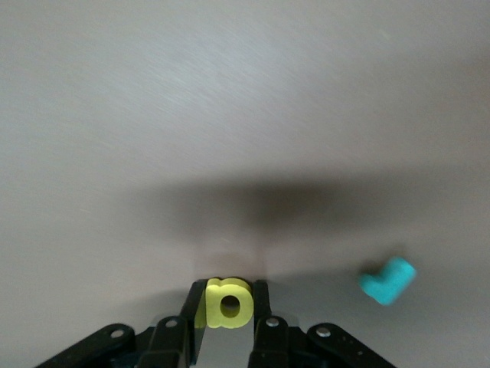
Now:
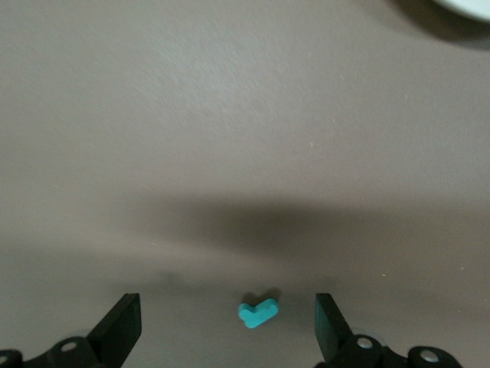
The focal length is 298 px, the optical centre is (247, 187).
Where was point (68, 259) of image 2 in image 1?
[127, 293]
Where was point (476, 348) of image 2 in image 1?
out of view
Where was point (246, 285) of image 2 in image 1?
[356, 252]
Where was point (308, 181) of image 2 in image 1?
[393, 85]
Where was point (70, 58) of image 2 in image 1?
[39, 43]
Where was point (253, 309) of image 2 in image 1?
[379, 277]
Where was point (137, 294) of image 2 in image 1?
on the gripper
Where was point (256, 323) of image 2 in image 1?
[391, 295]
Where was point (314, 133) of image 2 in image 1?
[380, 15]
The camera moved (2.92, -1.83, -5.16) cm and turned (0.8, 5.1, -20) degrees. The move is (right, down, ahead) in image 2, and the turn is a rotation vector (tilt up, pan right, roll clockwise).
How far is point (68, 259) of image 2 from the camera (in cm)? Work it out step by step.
In image 1: (127, 293)
Lens distortion: small
Corrected for the turn = (127, 293) rotated by (-0.8, -5.1, 20) degrees = (63, 248)
Shift in y = 248 - 259 = -11 px
Pixels from centre = 248 - 187 = 61 px
Depth = (focal length * move down - pixels from centre * move ahead) / shift = (298 * (-1.83) - 61 * (-5.16)) / (-11) = (-545.34 - (-314.76)) / (-11) = -230.58 / (-11) = 21.0 cm
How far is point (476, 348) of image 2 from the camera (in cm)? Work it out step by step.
In image 1: out of view, so can't triangulate
Depth ≈ 22.0 cm
